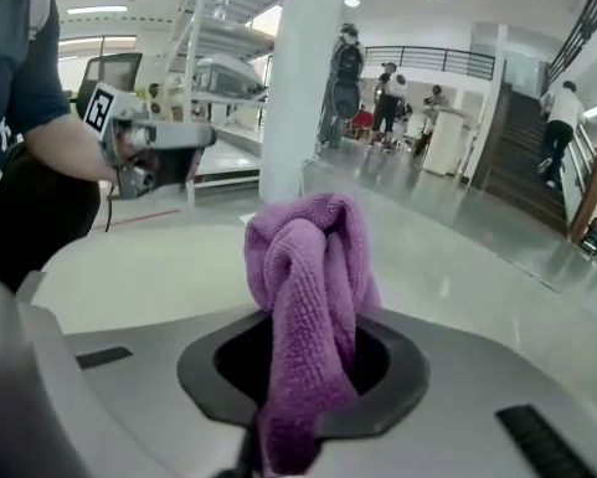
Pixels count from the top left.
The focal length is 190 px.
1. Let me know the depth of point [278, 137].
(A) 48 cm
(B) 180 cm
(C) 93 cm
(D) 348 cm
(C)
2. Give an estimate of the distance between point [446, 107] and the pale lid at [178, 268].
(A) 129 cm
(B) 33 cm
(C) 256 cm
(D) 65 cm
(C)
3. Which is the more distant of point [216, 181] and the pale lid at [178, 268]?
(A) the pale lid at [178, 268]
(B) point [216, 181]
(B)
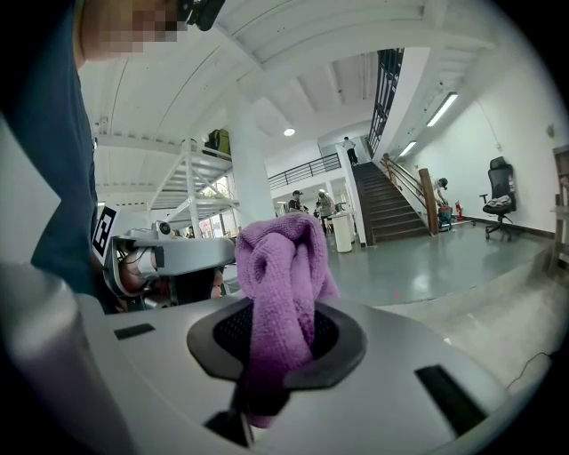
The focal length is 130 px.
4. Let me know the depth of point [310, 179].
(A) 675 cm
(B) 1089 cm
(A)
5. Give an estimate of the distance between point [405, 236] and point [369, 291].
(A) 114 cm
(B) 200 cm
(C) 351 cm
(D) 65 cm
(B)
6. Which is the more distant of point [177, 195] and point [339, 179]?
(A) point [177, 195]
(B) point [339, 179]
(B)
